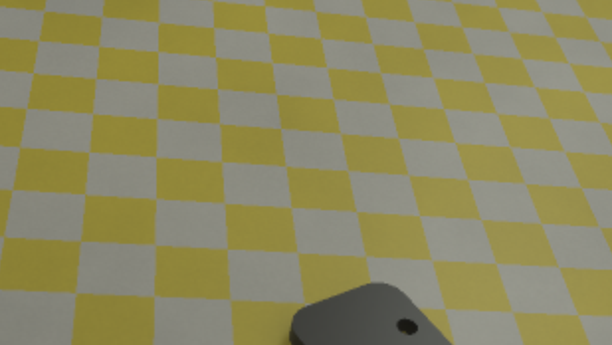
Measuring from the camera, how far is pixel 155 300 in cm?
18.7

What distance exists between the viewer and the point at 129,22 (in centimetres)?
26.0

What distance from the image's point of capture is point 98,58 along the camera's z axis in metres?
0.246

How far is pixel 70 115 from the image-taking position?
0.226 metres

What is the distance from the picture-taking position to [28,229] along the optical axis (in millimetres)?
197

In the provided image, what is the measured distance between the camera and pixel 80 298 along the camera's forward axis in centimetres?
18.5

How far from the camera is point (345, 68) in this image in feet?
0.855

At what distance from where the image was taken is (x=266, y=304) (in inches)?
7.52
